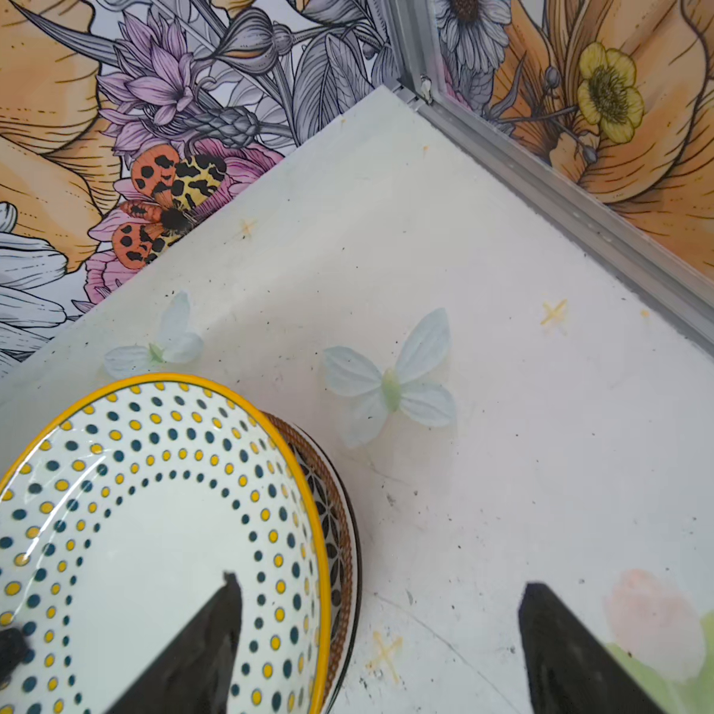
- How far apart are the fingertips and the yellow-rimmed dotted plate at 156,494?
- I'd put it at 7.7 in.
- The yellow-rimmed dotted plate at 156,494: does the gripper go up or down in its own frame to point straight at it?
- Go down.
